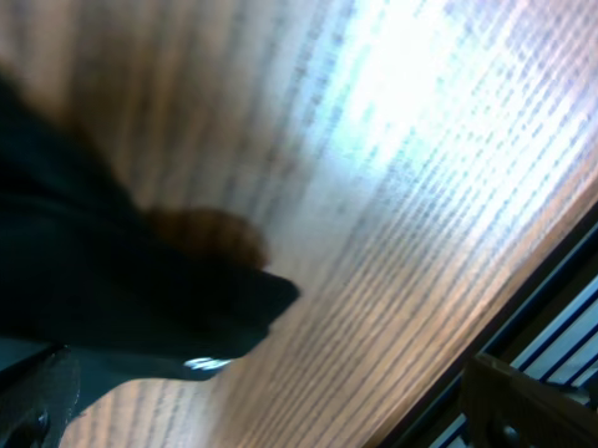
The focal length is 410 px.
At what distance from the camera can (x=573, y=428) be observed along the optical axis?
2.55 inches

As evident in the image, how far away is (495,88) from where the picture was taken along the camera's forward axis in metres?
0.12

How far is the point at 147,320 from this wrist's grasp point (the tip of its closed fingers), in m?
0.05

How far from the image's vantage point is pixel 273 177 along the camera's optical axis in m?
0.12

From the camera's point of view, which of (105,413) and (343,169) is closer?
(343,169)

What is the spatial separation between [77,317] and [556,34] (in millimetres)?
165

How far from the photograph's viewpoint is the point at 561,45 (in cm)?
12.3

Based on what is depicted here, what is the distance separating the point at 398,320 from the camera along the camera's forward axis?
0.17 metres

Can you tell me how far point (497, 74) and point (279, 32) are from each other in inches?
2.64

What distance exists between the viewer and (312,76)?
10.7cm

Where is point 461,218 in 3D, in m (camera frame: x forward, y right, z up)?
(0.150, 0.058, 0.002)

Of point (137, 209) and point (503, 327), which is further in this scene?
point (503, 327)

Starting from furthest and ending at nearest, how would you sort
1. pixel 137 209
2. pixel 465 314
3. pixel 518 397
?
pixel 465 314 → pixel 137 209 → pixel 518 397

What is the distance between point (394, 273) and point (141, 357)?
0.10 meters

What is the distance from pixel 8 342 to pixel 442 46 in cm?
15.7

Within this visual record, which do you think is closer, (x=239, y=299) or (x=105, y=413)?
(x=239, y=299)

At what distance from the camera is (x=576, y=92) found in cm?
13.4

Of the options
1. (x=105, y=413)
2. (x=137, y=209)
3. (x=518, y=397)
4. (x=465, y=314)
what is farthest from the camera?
(x=465, y=314)

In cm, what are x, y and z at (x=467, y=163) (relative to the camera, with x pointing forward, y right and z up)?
(13.7, 5.5, 2.0)

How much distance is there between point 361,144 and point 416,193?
29 mm

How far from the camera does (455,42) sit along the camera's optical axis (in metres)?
0.11

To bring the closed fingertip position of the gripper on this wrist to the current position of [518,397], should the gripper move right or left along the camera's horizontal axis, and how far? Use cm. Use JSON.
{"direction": "right", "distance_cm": 4.8}

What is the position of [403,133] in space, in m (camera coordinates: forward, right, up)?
(0.124, 0.031, 0.027)

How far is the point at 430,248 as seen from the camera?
0.505 ft

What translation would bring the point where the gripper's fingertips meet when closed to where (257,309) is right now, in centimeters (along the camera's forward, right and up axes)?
(3.0, -0.6, 0.7)

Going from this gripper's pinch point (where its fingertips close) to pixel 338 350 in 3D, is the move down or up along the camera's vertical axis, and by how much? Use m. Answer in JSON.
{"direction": "down", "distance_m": 0.019}

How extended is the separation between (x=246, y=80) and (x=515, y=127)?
0.09m
